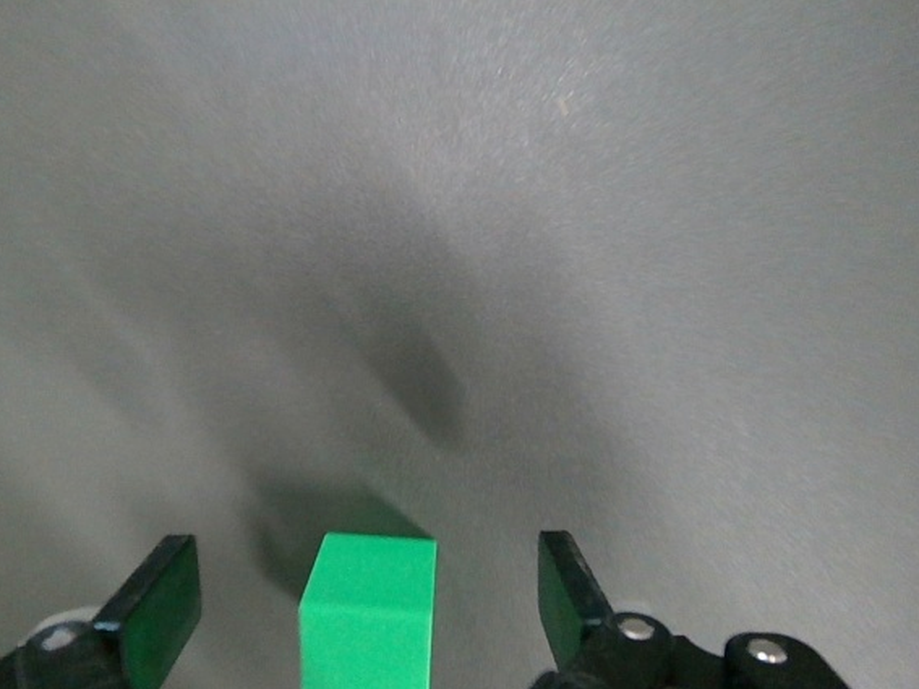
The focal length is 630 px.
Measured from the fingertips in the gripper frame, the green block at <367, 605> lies 0.1 centimetres left, 0.4 centimetres down and 0.7 centimetres back.
